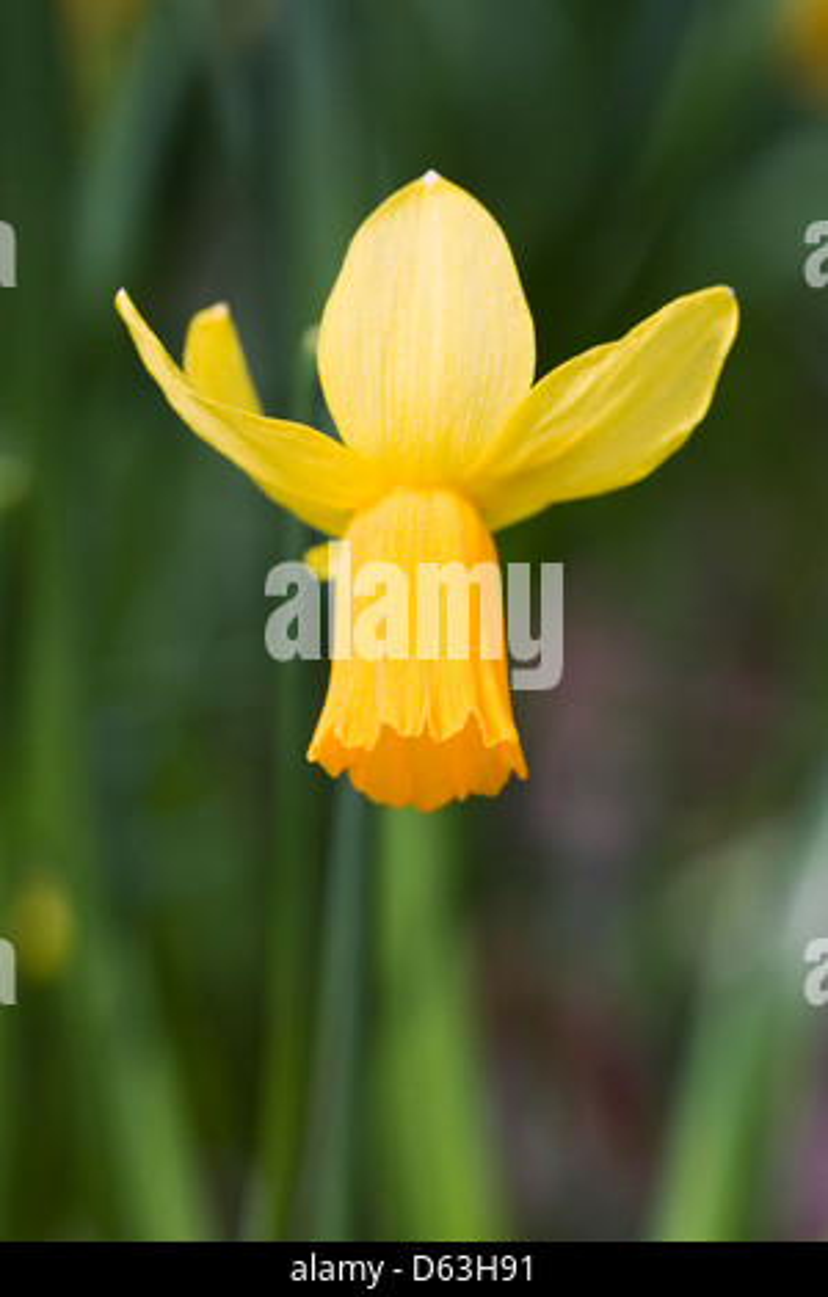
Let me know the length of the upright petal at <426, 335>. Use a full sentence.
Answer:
In real life, the upright petal at <426, 335> is about 2.7 centimetres long.
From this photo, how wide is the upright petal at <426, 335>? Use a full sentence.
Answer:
The true width of the upright petal at <426, 335> is 1.9 centimetres.
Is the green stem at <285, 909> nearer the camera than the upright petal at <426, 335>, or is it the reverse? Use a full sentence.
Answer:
Of the green stem at <285, 909> and the upright petal at <426, 335>, the one in front from the camera's view is the upright petal.
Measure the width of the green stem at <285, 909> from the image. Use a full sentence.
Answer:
Width-wise, the green stem at <285, 909> comes in at 0.4 centimetres.
